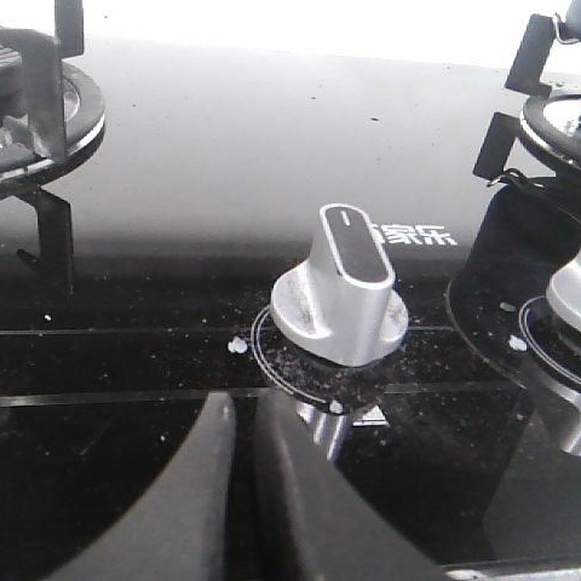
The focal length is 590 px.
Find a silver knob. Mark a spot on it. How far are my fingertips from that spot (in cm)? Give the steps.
Where the fingertips would meet: at (246, 435), depth ≈ 11.6 cm
Silver knob: at (338, 292), depth ≈ 16.6 cm
Ahead = object depth - fingertip depth = 16.6 - 11.6 = 5.0 cm
Right of the fingertips ≈ 2.5 cm
Down from the fingertips ≈ -2.6 cm
Total distance = √(ahead² + right² + down²) = √(5.0² + 2.5² + (-2.6)²) = 6.2 cm
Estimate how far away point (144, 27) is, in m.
0.540
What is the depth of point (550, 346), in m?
0.208
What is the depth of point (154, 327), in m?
0.195
